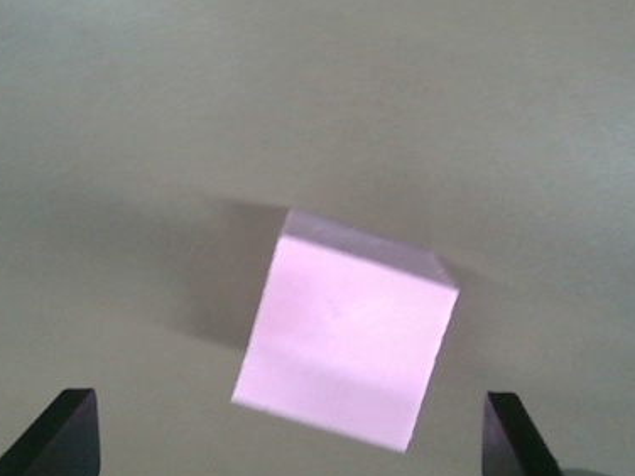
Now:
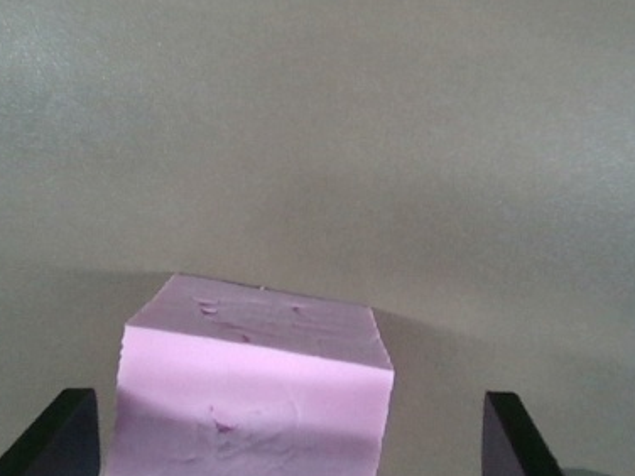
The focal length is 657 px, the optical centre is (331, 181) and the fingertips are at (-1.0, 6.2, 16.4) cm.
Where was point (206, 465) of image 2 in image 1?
[321, 337]
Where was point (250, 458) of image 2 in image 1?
[351, 337]
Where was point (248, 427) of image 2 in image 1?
[352, 315]
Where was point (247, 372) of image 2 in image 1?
[356, 276]
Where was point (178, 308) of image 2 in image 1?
[304, 230]
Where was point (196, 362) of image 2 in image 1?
[323, 264]
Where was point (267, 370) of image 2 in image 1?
[369, 277]
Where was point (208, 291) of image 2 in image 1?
[318, 223]
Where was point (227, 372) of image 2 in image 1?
[343, 275]
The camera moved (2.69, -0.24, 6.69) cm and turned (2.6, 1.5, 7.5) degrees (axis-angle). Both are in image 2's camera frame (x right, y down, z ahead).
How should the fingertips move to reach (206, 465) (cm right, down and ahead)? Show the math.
In image 1: (321, 337)
Lens distortion: small
Without the rotation = (321, 337) rotated by (-2.6, -1.5, -7.5) degrees = (326, 370)
Parallax in x = 326 - 206 = 120 px
Pixels from centre = 326 - 331 = -5 px
Depth = (focal length * move right - pixels from centre * move ahead) / parallax = (657 * 2.69 - (-5) * 6.69) / 120 = (1767.33 - (-33.45)) / 120 = 1800.78 / 120 = 15.0 cm
Right of the camera = (x - centre x) * depth / focal length = (206 - 331) * 15.0 / 657 = -2.9 cm
Down from the camera = (y - centre y) * depth / focal length = (465 - 181) * 15.0 / 657 = 6.5 cm
From the fingertips = (right, down, depth) - fingertips = (-2.9, 6.5, 15.0) - (-1.0, 6.2, 16.4) = (-1.9, 0.3, -1.4) cm
If I closed now, would that point be between the fingertips? yes
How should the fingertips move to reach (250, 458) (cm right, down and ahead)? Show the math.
In image 1: (351, 337)
Lens distortion: small
Without the rotation = (351, 337) rotated by (-2.6, -1.5, -7.5) degrees = (356, 366)
Parallax in x = 356 - 250 = 106 px
Pixels from centre = 356 - 331 = 25 px
Depth = (focal length * move right - pixels from centre * move ahead) / parallax = (657 * 2.69 - 25 * 6.69) / 106 = (1767.33 - 167.25) / 106 = 1600.08 / 106 = 15.1 cm
Right of the camera = (x - centre x) * depth / focal length = (250 - 331) * 15.1 / 657 = -1.9 cm
Down from the camera = (y - centre y) * depth / focal length = (458 - 181) * 15.1 / 657 = 6.4 cm
From the fingertips = (right, down, depth) - fingertips = (-1.9, 6.4, 15.1) - (-1.0, 6.2, 16.4) = (-0.9, 0.2, -1.3) cm
If I closed now, would that point be between the fingertips? yes
